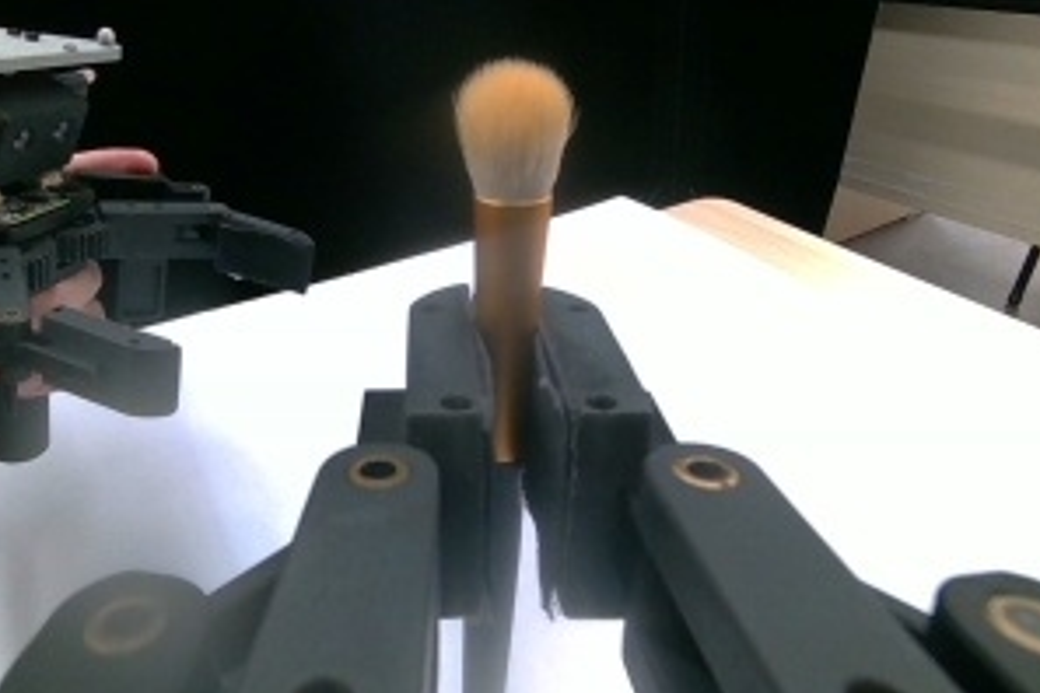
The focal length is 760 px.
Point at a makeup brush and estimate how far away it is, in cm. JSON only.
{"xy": [512, 103], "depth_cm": 8.1}
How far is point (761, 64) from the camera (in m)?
1.32
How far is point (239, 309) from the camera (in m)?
0.54
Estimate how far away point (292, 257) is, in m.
0.30
